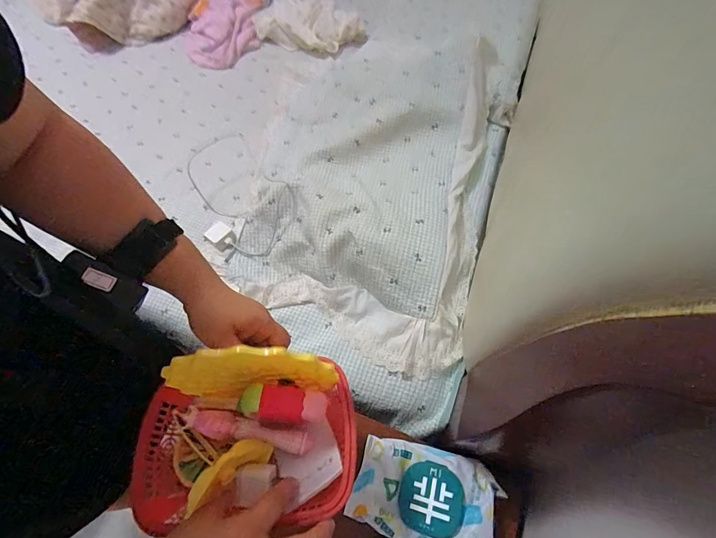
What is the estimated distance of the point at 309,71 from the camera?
1041 mm

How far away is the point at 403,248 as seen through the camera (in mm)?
621

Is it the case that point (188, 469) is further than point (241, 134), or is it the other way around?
point (241, 134)

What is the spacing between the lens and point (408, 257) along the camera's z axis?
0.617 meters

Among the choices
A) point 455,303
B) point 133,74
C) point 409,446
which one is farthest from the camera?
point 133,74

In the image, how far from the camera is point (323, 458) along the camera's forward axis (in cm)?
36.3

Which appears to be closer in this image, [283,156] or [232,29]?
[283,156]

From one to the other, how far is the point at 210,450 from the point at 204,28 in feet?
4.218

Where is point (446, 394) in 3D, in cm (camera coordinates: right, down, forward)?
(14.9, 21.1, 60.1)

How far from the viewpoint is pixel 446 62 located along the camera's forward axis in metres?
0.815

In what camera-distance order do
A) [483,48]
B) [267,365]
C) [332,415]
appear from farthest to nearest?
[483,48] → [332,415] → [267,365]

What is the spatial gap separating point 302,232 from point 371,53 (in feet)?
1.916

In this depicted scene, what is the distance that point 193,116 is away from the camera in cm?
100.9

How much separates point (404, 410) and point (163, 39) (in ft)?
4.368

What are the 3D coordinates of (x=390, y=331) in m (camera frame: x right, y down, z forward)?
(0.057, 0.110, 0.623)

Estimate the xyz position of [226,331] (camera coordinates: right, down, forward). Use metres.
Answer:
(-0.136, 0.064, 0.368)

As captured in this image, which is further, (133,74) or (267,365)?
(133,74)

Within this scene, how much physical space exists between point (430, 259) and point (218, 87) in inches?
34.49

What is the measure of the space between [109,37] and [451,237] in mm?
1242

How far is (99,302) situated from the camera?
50.7 cm

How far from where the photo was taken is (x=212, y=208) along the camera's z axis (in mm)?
829

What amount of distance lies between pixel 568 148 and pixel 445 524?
0.817m

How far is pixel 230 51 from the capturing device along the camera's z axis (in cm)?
111.0
